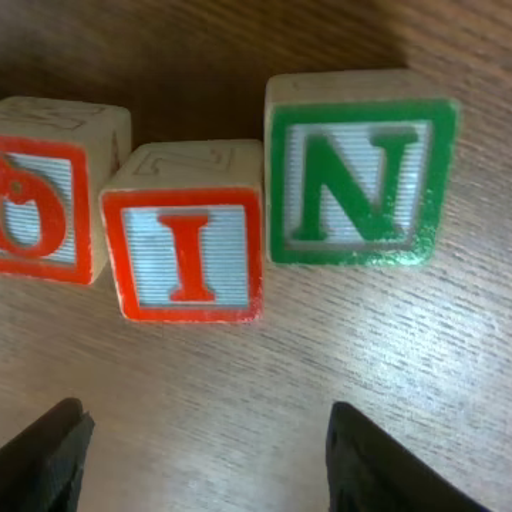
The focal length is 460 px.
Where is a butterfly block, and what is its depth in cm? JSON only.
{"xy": [181, 198], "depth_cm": 8.3}
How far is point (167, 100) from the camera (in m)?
0.105
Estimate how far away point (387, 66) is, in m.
0.095
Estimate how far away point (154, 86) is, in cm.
10.3
